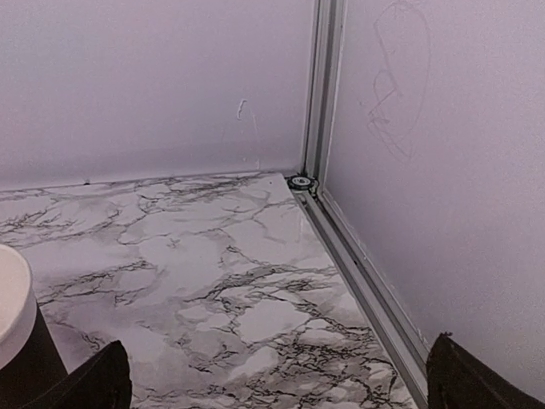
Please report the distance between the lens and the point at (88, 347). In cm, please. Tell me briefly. 22.1 cm or so.
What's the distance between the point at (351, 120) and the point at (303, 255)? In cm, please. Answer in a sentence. I get 19.2 cm.
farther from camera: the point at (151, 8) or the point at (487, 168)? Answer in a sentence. The point at (151, 8) is farther.
